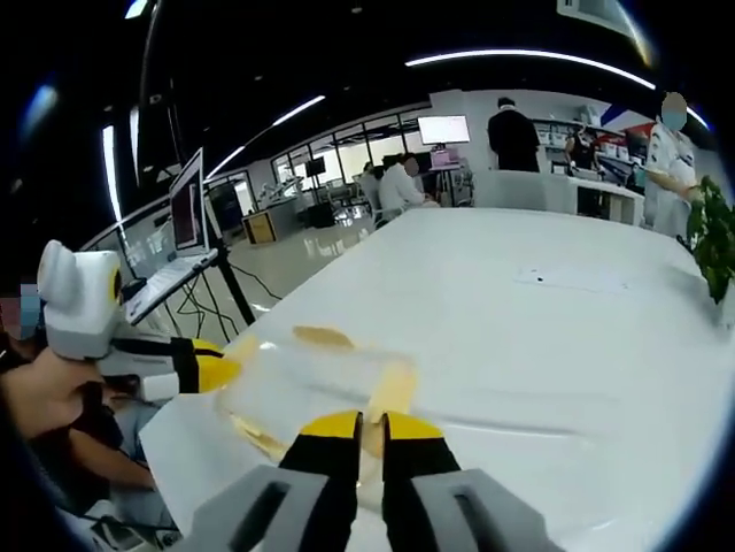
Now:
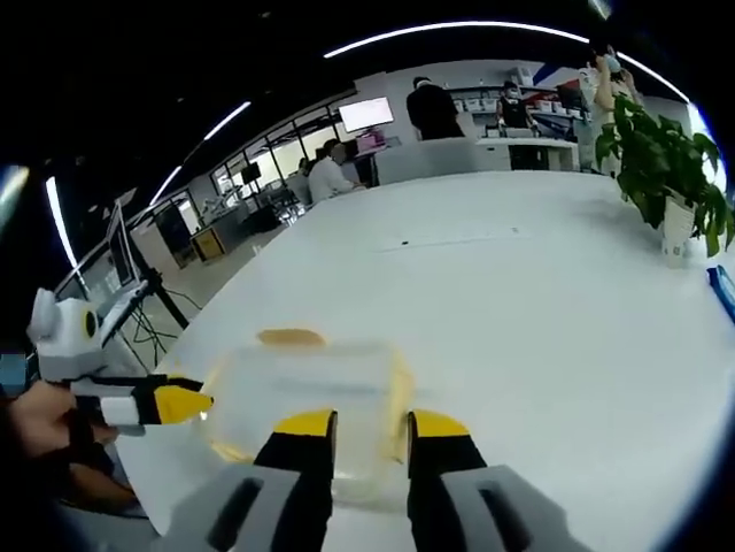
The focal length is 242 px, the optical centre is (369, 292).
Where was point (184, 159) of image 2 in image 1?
[248, 140]
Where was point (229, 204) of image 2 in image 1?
[286, 193]
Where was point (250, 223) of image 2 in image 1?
[306, 216]
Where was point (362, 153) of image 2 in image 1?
[434, 168]
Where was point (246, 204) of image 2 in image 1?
[304, 196]
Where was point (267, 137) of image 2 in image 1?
[334, 135]
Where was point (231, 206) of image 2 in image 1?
[288, 196]
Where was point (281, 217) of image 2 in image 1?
[338, 217]
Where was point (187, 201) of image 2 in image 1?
[244, 183]
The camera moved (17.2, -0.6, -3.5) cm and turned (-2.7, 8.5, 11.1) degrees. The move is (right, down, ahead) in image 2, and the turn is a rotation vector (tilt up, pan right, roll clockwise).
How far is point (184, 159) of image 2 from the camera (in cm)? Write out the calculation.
Match in image 1: (248, 140)
Lens distortion: too large to triangulate
Depth by eye ≈ 339.6 cm
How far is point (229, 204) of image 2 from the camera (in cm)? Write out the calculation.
Match in image 1: (286, 193)
Lens distortion: too large to triangulate
Depth by eye ≈ 433.4 cm
